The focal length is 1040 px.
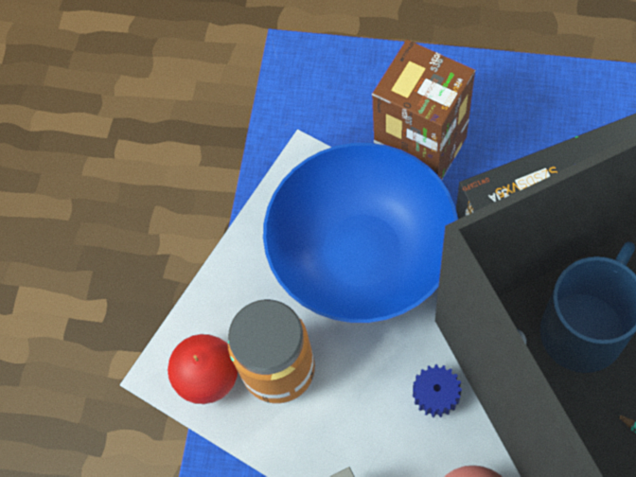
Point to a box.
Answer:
[423,106]

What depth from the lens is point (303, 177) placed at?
971 mm

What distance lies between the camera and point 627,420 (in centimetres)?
89.3

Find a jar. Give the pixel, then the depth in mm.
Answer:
(272,351), 839 mm

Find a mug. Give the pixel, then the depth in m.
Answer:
[593, 312], 0.935 m

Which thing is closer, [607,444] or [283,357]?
[283,357]

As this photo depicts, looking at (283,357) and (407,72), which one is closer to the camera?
(283,357)

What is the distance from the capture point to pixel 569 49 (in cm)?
203.8

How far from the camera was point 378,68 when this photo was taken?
1060mm

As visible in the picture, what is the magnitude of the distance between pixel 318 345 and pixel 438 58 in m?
0.28

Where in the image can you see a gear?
(440, 384)

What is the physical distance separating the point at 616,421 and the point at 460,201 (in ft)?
0.78

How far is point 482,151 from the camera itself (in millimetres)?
1015

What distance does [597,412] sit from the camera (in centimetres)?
90.5

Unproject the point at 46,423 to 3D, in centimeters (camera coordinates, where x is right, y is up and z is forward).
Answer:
(-47.2, -32.2, 182.0)

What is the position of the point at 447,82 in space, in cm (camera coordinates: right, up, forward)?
(11.2, 13.6, 90.3)

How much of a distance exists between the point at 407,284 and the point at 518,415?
197 mm

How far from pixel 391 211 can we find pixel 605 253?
0.20 m

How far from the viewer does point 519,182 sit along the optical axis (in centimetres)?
92.2

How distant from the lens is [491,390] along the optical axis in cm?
84.7
